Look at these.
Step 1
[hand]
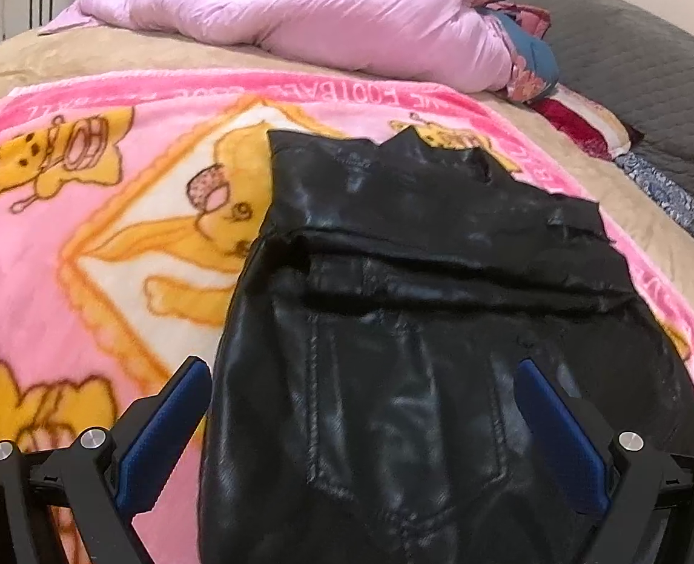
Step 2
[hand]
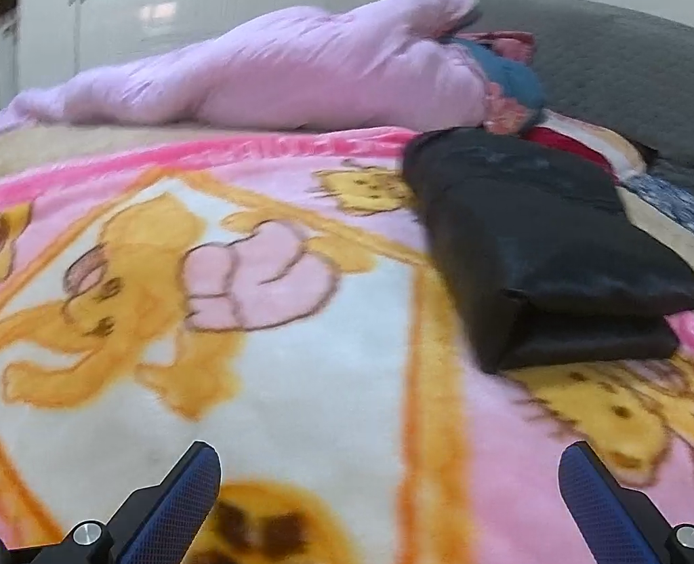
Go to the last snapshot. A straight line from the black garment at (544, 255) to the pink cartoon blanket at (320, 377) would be 163 mm long.
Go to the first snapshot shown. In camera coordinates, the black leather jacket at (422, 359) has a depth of 255 mm.
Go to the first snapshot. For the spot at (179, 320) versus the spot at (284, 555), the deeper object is the spot at (179, 320).
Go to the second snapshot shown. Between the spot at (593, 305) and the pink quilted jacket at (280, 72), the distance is 757 mm.
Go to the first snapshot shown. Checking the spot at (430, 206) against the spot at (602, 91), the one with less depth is the spot at (430, 206).
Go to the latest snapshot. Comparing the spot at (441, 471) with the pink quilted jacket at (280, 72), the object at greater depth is the pink quilted jacket at (280, 72).
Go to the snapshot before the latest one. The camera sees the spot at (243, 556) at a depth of 135 mm.
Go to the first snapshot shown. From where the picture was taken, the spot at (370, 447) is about 203 mm away.
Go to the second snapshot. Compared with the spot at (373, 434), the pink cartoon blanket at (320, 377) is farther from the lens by 37 mm.
